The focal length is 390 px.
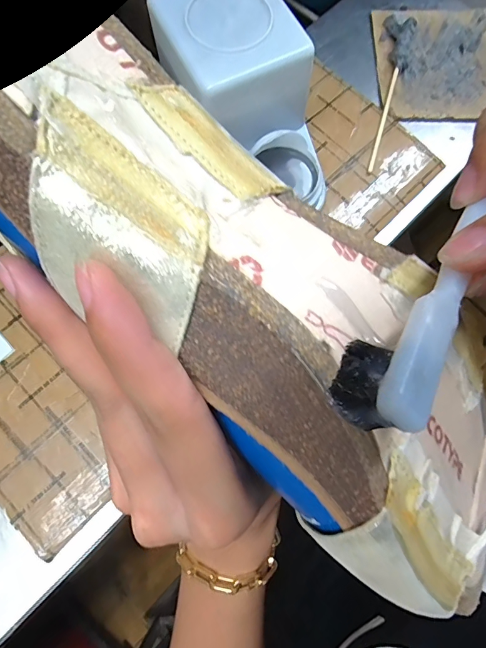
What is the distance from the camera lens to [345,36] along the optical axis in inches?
17.18

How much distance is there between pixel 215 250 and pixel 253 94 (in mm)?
250

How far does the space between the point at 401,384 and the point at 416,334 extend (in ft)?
0.05

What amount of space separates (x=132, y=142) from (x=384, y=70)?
427 mm

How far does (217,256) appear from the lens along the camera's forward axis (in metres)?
0.10

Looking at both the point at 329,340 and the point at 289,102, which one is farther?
the point at 289,102

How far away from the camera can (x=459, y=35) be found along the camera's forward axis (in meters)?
0.42

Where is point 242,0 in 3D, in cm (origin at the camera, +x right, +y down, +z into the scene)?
(0.0, -24.6, 29.9)

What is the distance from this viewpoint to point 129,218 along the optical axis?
0.321ft

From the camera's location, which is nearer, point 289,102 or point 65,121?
point 65,121

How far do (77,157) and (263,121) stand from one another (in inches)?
10.49

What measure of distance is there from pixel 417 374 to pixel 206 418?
0.186 ft

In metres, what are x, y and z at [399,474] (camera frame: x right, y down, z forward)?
(0.042, 0.040, 0.100)

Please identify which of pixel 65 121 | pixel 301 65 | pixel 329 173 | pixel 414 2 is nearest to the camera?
pixel 65 121

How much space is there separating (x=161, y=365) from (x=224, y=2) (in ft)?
1.06

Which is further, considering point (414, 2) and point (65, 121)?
point (414, 2)

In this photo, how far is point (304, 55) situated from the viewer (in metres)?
0.29

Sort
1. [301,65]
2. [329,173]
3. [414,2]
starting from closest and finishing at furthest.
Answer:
1. [301,65]
2. [329,173]
3. [414,2]

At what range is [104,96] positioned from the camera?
101 millimetres

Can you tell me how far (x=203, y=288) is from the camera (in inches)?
4.01

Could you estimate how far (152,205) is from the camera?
10.1cm

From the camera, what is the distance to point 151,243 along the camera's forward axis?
99 millimetres

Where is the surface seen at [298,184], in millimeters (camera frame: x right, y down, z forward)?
(50, -126, 349)
